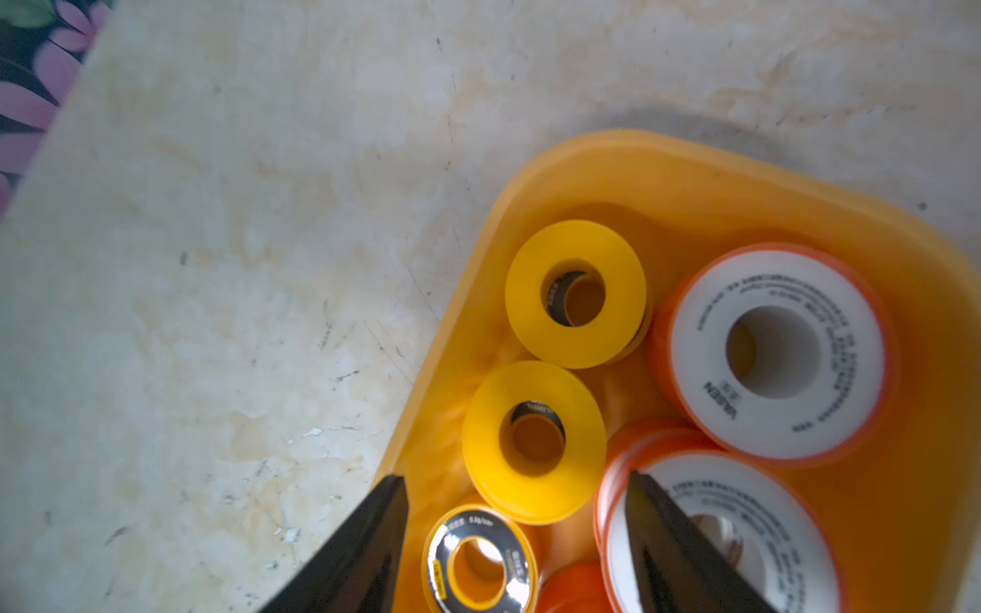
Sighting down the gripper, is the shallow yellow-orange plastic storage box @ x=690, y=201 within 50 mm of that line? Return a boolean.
false

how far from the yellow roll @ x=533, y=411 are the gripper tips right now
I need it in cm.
4.9 cm

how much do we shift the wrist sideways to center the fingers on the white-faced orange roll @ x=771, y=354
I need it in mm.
right: 113 mm

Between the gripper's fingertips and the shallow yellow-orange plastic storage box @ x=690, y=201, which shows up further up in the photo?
the shallow yellow-orange plastic storage box @ x=690, y=201

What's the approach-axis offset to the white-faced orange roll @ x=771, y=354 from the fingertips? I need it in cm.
5.9 cm

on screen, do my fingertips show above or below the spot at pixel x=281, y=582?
above

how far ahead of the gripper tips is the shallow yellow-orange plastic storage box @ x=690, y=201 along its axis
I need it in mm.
77 mm

